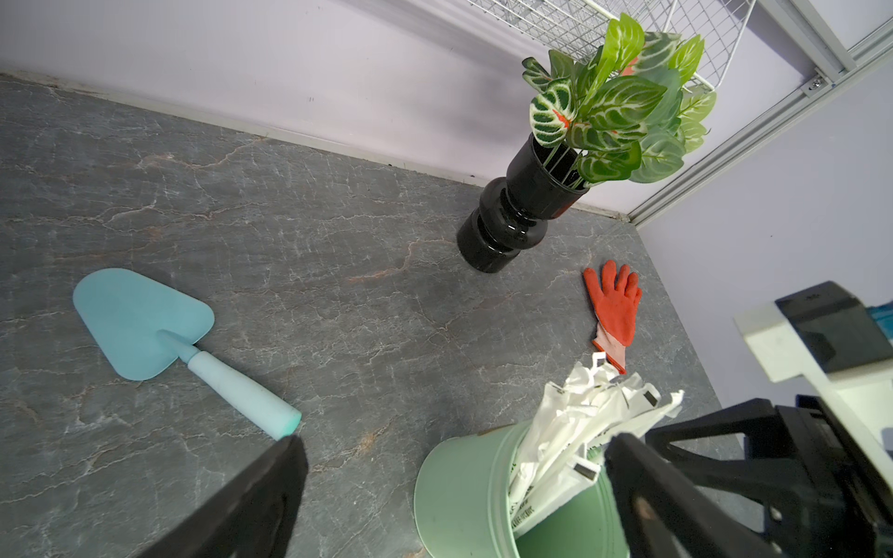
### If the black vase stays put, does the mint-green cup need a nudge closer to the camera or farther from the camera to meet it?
Farther.

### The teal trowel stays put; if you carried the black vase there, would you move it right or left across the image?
Left.

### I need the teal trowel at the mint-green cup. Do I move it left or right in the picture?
Right.

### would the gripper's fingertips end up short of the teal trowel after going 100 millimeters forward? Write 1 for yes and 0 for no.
1

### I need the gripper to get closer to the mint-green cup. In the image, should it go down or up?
Down.

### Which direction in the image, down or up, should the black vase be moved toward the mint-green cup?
Down.

